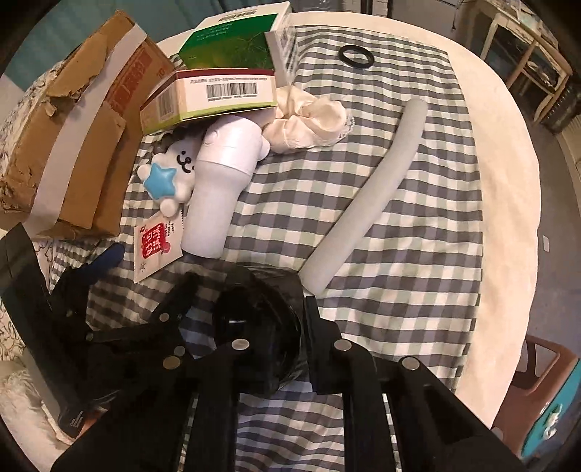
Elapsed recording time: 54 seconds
From the camera's point of view, is the grey-and-white checked cloth at pixel 399,254 more than 28 centimeters away? (Y/N) Answer: N.
Which is closer: the point at 271,102, the point at 272,298? Answer: The point at 272,298.
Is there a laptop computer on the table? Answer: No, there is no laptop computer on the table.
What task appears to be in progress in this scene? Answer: Handling items on a table
Camera-wise, the point at 266,98 or the point at 284,96, which is closer? Answer: The point at 266,98.
i need the depth for the point at 377,69 Answer: 16.1 centimeters.
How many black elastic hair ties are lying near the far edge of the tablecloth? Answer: There is one black hair tie near the far edge.
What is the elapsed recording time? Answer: 54 seconds
